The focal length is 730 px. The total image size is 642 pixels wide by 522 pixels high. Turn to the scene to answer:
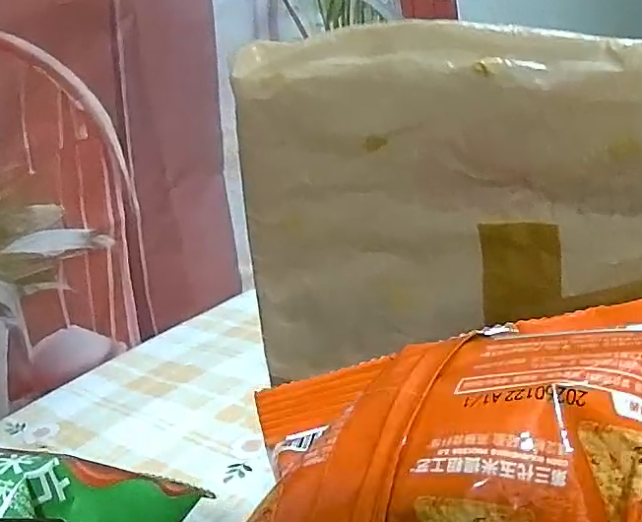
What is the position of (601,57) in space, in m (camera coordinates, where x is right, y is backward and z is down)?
(0.081, -0.203, -0.063)

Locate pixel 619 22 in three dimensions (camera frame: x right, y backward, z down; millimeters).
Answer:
(515, -1199, -447)

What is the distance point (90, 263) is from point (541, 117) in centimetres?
48.2

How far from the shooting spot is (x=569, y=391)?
105 millimetres

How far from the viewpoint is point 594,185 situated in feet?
0.720

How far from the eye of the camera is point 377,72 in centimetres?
24.6

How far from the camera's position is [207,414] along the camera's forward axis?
18.69 inches

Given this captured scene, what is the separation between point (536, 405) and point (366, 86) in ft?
0.551

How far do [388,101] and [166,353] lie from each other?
1.278ft

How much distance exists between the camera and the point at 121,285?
64.5 centimetres

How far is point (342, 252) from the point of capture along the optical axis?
10.98 inches

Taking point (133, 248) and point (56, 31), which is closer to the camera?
point (56, 31)

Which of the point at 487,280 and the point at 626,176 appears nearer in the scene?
the point at 626,176

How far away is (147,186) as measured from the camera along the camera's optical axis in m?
0.649

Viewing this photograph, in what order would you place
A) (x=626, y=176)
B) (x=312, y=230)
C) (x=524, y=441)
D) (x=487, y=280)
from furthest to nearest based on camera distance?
(x=312, y=230)
(x=487, y=280)
(x=626, y=176)
(x=524, y=441)

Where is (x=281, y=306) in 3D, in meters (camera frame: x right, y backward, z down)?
(-0.017, -0.304, 0.019)

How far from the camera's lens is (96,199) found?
615 millimetres

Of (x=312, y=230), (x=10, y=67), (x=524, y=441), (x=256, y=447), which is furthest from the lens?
(x=10, y=67)

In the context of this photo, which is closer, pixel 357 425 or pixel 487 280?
pixel 357 425

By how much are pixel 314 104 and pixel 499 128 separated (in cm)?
7.0

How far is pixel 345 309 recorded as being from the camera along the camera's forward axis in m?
0.286

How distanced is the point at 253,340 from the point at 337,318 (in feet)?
0.991

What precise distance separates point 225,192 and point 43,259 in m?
0.201
